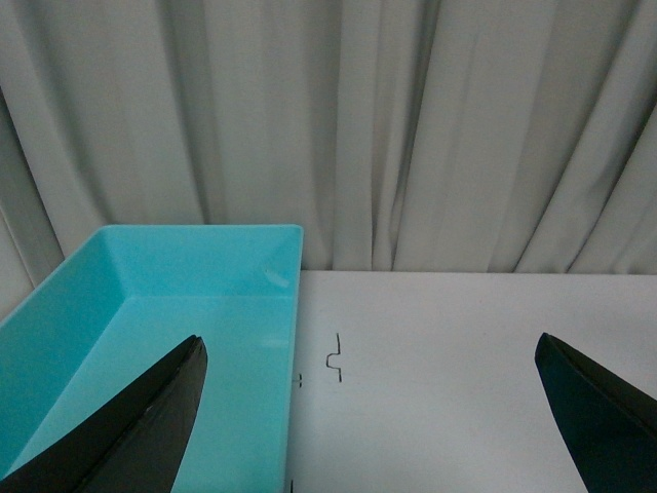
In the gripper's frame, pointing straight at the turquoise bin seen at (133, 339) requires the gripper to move down.
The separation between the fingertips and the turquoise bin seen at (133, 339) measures 16.9 in.
